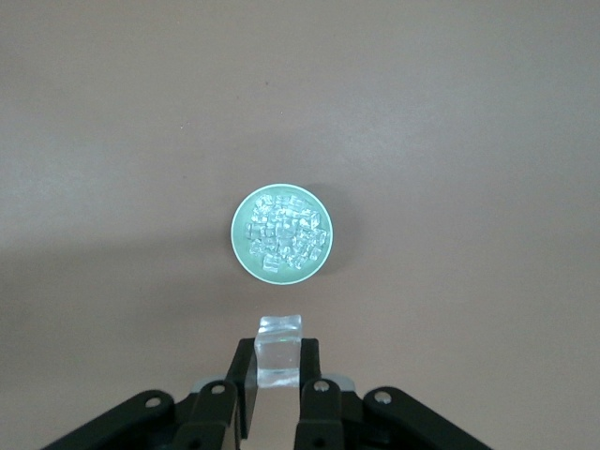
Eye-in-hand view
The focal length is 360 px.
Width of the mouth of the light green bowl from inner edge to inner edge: 128mm
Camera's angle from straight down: 8 deg
